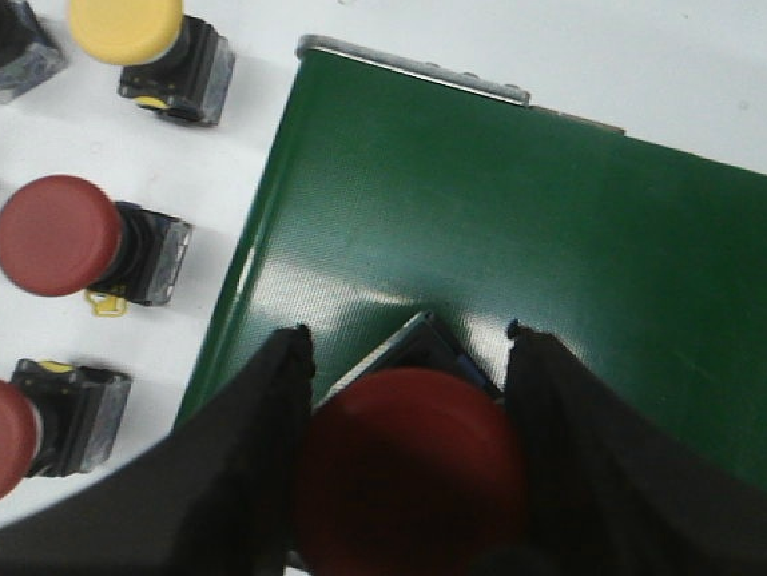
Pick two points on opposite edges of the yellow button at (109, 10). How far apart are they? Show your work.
Actual size ~ 3.6 cm
Endpoints: (70, 10), (182, 10)
Apparent size = 182 - 70 = 112 px
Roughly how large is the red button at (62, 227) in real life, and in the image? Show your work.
Actual size ~ 3.7 cm
Endpoints: (16, 284), (96, 187)
Apparent size = sqrt((96 - 16)**2 + (284 - 187)**2) = 126 px
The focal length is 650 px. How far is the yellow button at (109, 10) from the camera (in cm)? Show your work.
Depth = focal length * actual size / apparent size = 650 * 3.6 / 112 = 20.9 cm
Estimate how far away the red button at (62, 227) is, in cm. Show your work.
Depth = focal length * actual size / apparent size = 650 * 3.7 / 126 = 19.1 cm
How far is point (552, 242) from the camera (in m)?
0.21
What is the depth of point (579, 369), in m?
0.11
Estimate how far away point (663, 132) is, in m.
0.28
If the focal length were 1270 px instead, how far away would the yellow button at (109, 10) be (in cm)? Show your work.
Depth = focal length * actual size / apparent size = 1270 * 3.6 / 112 = 40.8 cm
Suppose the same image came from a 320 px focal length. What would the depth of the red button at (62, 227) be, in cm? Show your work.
Depth = focal length * actual size / apparent size = 320 * 3.7 / 126 = 9.4 cm
